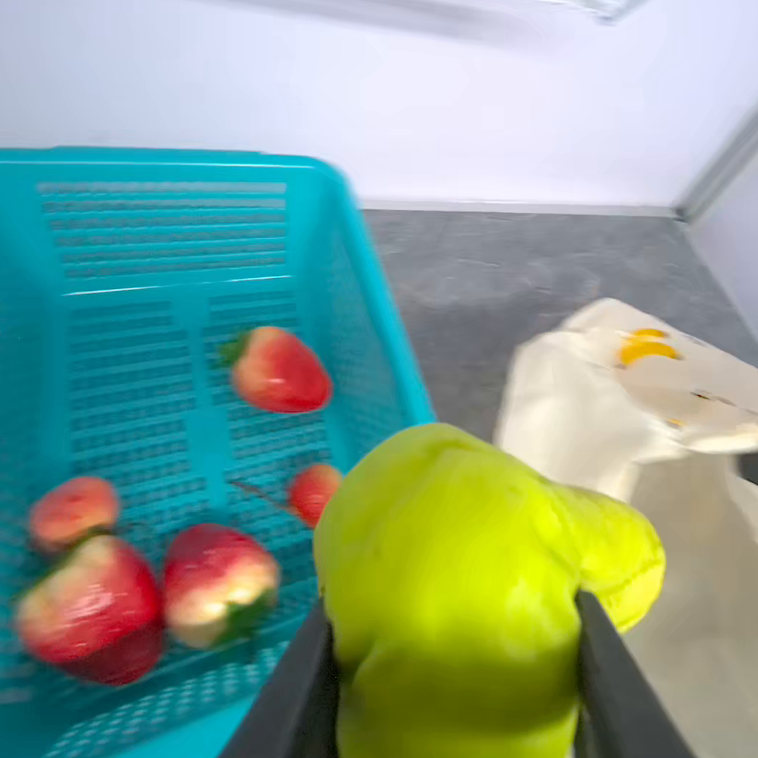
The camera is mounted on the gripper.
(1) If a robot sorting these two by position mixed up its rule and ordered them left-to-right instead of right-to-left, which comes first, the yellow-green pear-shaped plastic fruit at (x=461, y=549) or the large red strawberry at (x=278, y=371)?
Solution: the large red strawberry
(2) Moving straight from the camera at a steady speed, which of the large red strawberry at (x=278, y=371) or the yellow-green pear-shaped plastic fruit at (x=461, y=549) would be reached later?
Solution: the large red strawberry
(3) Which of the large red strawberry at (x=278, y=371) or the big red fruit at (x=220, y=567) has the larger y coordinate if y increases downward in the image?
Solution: the big red fruit
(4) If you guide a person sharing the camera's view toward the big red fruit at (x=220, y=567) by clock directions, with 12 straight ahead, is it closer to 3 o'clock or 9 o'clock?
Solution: 9 o'clock
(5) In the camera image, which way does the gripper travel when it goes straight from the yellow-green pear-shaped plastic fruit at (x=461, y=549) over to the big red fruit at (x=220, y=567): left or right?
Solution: left
